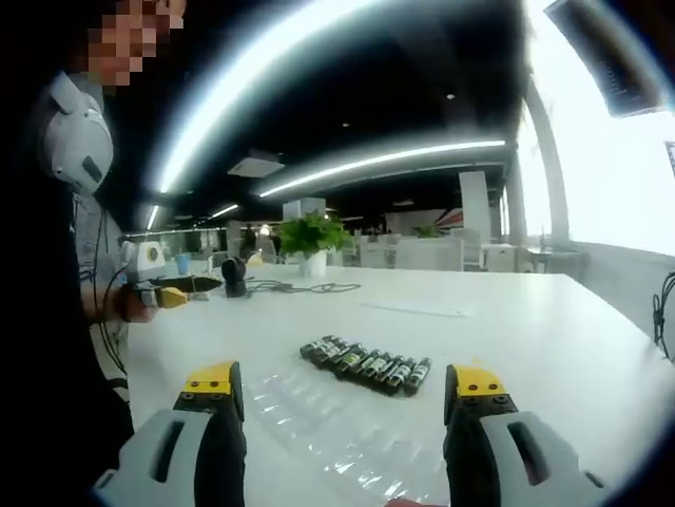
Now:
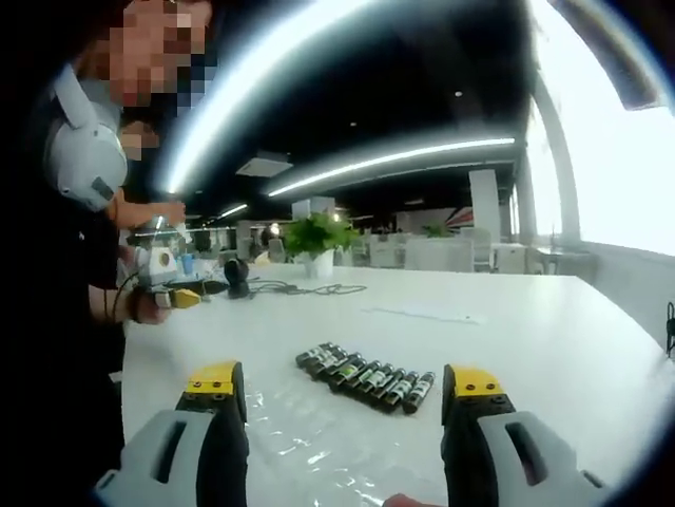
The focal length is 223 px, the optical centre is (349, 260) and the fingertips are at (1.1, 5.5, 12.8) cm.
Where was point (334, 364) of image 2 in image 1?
[338, 354]
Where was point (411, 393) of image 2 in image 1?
[411, 376]
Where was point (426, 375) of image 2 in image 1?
[424, 361]
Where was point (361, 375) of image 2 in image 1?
[363, 362]
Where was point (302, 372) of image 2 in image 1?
[306, 362]
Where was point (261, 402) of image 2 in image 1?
[270, 392]
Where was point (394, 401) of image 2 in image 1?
[396, 384]
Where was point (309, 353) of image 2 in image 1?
[313, 344]
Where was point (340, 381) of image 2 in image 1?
[344, 368]
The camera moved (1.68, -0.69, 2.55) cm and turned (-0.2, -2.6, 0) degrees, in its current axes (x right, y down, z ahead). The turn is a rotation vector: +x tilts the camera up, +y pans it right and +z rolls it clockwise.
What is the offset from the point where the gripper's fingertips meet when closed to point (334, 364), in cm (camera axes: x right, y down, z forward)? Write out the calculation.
Match in image 1: (338, 354)
Lens distortion: small
Without the rotation = (338, 354) rotated by (0.2, 2.6, 0) degrees = (348, 353)
Shift in x = 348 - 334 = 14 px
Pixels from centre = 348 - 349 = -1 px
Depth = (focal length × move right - pixels from centre × move ahead) / shift = (223 × 1.68 - (-1) × 2.55) / 14 = (374.64 - (-2.55)) / 14 = 377.19 / 14 = 26.9 cm
Right of the camera ≈ -1.9 cm
Down from the camera ≈ 13.6 cm
Offset = (right, down, depth) - fingertips = (-1.9, 13.6, 26.9) - (1.1, 5.5, 12.8) = (-3.0, 8.1, 14.1) cm
Would closing now pinch that exact spot? no
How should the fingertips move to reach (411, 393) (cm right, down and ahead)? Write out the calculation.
Match in image 1: (411, 376)
Lens distortion: too large to triangulate
Depth by eye ≈ 20.5 cm
Right of the camera ≈ 6.8 cm
Down from the camera ≈ 14.4 cm
Offset = (right, down, depth) - fingertips = (6.8, 14.4, 20.5) - (1.1, 5.5, 12.8) = (5.7, 8.9, 7.7) cm
Would closing now pinch that exact spot? no
